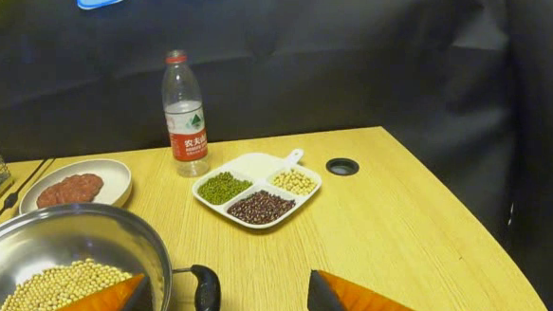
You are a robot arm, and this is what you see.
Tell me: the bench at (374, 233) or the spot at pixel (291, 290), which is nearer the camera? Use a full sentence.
Of the bench at (374, 233) and the spot at pixel (291, 290), the lower depth value goes to the spot at pixel (291, 290).
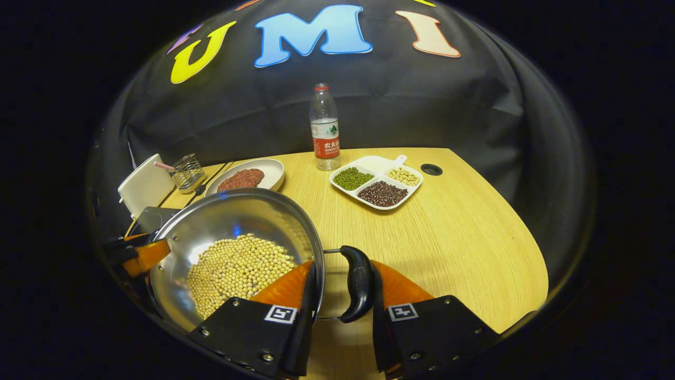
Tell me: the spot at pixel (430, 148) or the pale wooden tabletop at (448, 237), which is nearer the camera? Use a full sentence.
Of the spot at pixel (430, 148) and the pale wooden tabletop at (448, 237), the lower depth value goes to the pale wooden tabletop at (448, 237).
